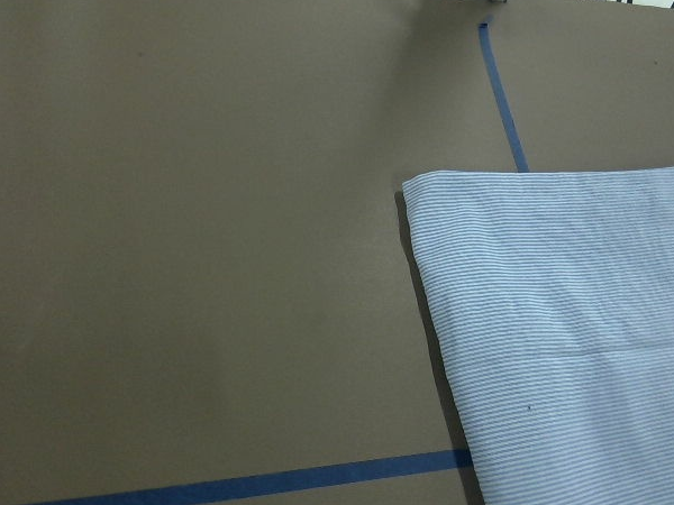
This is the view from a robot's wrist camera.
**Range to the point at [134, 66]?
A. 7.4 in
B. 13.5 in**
B. 13.5 in

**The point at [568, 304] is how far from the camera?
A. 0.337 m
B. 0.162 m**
A. 0.337 m

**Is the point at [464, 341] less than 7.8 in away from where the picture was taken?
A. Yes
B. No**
B. No

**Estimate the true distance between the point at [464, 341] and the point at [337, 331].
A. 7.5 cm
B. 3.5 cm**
A. 7.5 cm

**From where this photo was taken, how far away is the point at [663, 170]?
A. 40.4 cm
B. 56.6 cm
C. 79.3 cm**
A. 40.4 cm

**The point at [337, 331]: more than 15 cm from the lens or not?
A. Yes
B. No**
A. Yes

